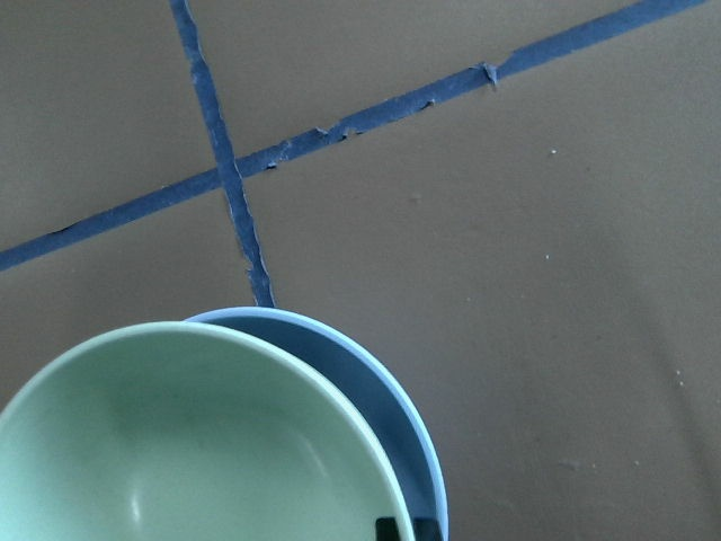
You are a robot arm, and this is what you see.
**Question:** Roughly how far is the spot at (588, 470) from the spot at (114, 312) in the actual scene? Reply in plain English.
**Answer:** About 0.227 m, straight-line.

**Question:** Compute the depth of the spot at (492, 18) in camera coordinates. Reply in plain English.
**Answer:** Looks like 0.225 m.

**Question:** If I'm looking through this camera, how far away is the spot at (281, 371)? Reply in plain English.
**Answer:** 0.178 m, roughly.

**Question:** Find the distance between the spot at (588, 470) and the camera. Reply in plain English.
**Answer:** Looks like 0.209 m.

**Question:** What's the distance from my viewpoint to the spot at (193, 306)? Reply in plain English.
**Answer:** 0.249 m.

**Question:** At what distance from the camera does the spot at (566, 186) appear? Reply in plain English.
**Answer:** I'd estimate 0.216 m.

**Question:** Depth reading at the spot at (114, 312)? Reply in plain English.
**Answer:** The spot at (114, 312) sits about 0.258 m away.

